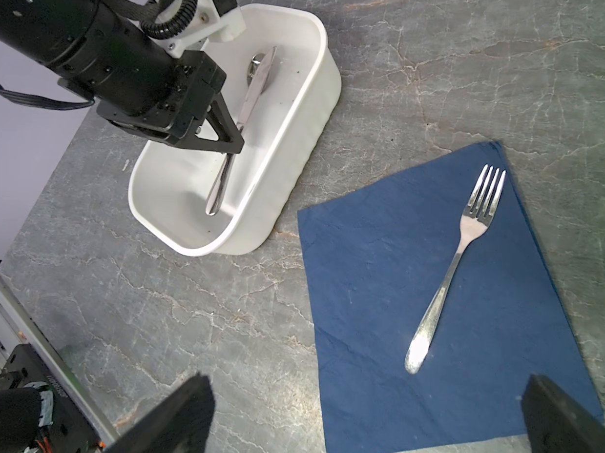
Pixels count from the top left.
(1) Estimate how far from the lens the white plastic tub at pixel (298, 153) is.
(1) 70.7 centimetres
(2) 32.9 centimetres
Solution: (2) 32.9 centimetres
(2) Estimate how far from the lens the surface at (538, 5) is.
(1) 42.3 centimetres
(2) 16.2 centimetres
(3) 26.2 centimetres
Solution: (3) 26.2 centimetres
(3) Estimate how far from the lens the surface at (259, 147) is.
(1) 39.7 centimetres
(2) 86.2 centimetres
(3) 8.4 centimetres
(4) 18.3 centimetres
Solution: (1) 39.7 centimetres
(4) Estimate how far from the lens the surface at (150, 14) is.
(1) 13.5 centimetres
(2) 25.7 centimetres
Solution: (2) 25.7 centimetres
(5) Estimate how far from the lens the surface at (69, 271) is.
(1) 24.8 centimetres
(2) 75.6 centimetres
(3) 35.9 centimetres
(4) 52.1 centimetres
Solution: (4) 52.1 centimetres
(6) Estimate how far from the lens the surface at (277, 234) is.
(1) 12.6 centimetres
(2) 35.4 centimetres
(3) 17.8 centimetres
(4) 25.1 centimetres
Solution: (2) 35.4 centimetres
